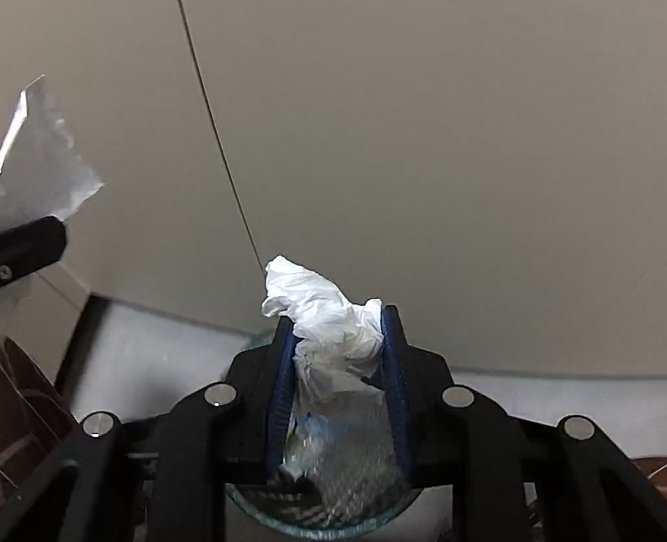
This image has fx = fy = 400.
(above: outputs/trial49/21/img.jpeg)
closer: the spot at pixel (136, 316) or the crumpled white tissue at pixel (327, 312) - The crumpled white tissue at pixel (327, 312).
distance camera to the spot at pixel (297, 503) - 49.5 cm.
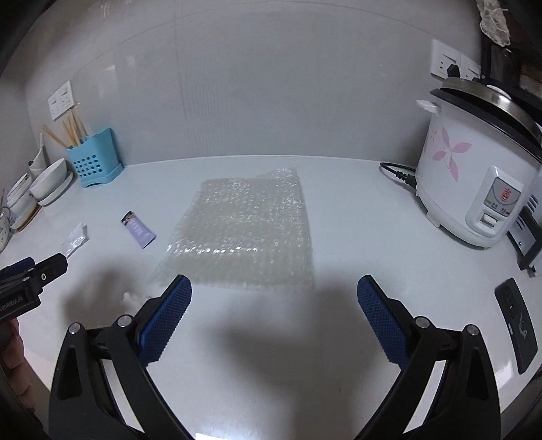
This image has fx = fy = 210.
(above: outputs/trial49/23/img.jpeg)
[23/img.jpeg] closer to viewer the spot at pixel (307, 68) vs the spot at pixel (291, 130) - The spot at pixel (307, 68).
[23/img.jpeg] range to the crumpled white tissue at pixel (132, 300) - 19.3 cm.
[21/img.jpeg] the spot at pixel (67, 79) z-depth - 23.3 cm.
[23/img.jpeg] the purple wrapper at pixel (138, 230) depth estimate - 27.6 cm.
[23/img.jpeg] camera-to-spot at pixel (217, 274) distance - 22.7 cm.
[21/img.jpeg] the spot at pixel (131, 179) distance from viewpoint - 33.7 cm.
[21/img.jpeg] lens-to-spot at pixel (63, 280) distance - 62.8 cm.
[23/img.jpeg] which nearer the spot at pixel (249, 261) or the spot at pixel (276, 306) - The spot at pixel (276, 306).
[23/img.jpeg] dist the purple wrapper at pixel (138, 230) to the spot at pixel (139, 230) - 0.3 cm.
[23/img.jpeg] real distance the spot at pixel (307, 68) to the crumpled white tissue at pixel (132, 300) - 45.2 cm.
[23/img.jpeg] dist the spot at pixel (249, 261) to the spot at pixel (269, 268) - 2.6 cm.
